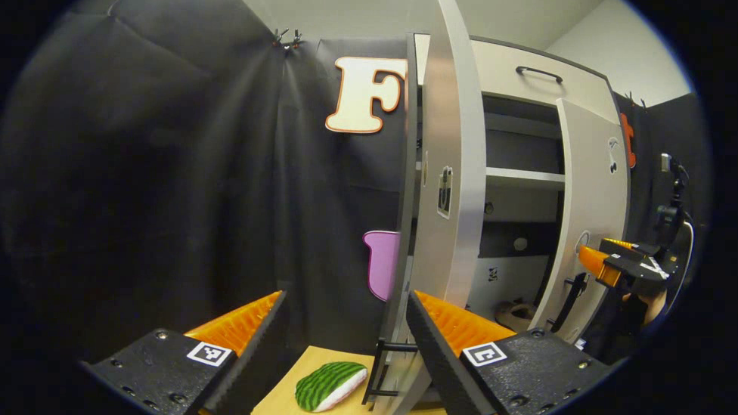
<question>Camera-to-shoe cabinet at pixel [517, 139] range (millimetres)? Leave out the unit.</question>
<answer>590</answer>
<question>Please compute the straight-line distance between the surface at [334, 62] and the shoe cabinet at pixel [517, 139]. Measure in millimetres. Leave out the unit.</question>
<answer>654</answer>
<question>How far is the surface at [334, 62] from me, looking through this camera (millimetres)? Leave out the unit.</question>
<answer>675</answer>
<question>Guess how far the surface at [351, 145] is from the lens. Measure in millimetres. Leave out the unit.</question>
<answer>709</answer>
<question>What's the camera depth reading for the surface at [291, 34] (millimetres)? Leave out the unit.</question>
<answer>680</answer>
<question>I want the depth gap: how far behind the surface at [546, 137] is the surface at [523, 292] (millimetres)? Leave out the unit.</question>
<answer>117</answer>
